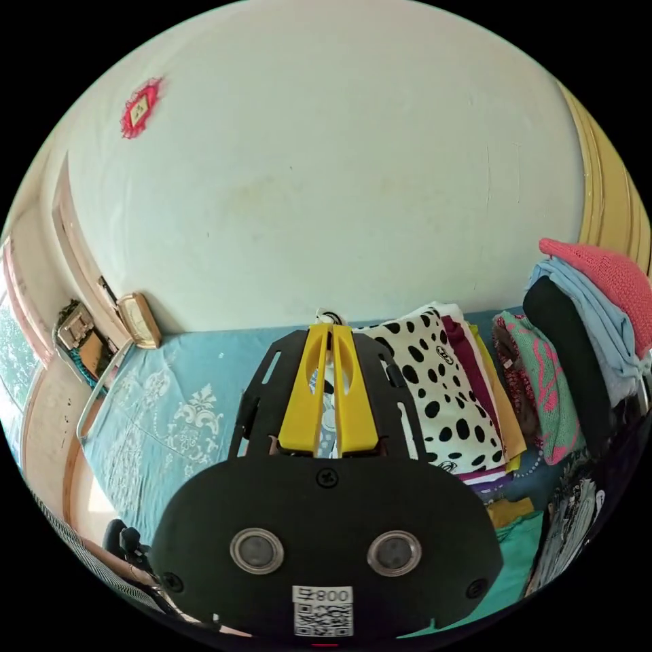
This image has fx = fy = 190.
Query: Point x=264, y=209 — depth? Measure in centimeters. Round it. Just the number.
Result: 45
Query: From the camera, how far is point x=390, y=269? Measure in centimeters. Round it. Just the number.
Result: 54
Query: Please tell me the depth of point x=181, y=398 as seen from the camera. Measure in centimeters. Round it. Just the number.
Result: 58
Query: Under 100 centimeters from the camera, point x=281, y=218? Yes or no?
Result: yes
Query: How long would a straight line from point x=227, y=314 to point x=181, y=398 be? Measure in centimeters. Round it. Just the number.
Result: 40
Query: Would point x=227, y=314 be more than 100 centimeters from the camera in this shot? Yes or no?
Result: no
